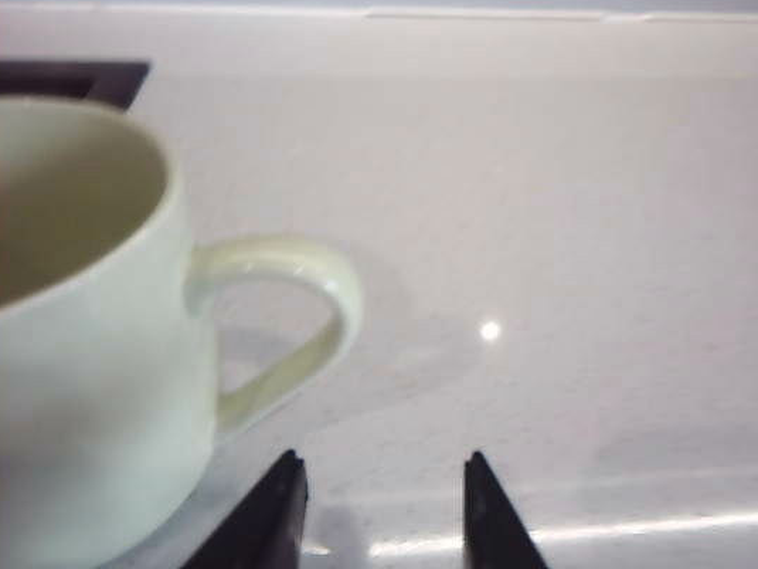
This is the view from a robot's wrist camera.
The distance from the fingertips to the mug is 67mm.
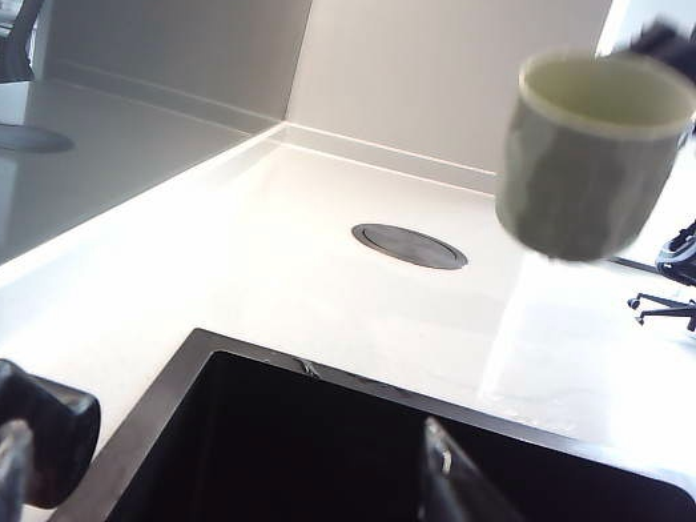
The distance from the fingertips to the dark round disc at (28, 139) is 386mm.
